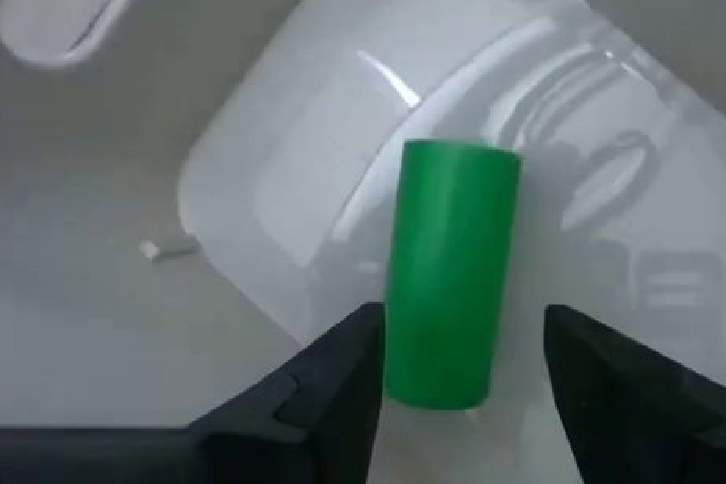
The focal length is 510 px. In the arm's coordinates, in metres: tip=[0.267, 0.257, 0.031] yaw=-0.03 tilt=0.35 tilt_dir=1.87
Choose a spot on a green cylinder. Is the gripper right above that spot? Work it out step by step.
Green cylinder: pixel (451, 273)
Going straight down, the gripper lands at: (467, 326)
Error right in the image ≈ -0.003 m
Error up in the image ≈ 0.013 m
Image right, in the arm's axes = (cos(yaw), sin(yaw)) = (cos(-0.03), sin(-0.03)) = (1.000, -0.030)
Image up, in the arm's axes = (-sin(yaw), cos(yaw)) = (0.030, 1.000)
Move = error right × image right + error up × image up = -0.003 × (1.000, -0.030) + 0.013 × (0.030, 1.000) = (-0.003, 0.013) m
Goal = tip + move = (0.267, 0.257) + (-0.003, 0.013) = (0.264, 0.270) m
Length of the move = √((-0.003)² + 0.013²) = 0.013 m
Lined up (within 0.02 m)? 0.013 < 0.02, so yes
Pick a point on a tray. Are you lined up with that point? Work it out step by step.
Tray: pixel (274, 227)
Going straight down, the gripper lands at: (467, 326)
Error right in the image ≈ -0.058 m
Error up in the image ≈ 0.024 m
Image right, in the arm's axes = (cos(yaw), sin(yaw)) = (cos(-0.03), sin(-0.03)) = (1.000, -0.030)
Image up, in the arm's axes = (-sin(yaw), cos(yaw)) = (0.030, 1.000)
Move = error right × image right + error up × image up = -0.058 × (1.000, -0.030) + 0.024 × (0.030, 1.000) = (-0.057, 0.026) m
Goal = tip + move = (0.267, 0.257) + (-0.057, 0.026) = (0.210, 0.283) m
Length of the move = √((-0.057)² + 0.026²) = 0.063 m
Lined up (within 0.02 m)? 0.063 ≥ 0.02, so no
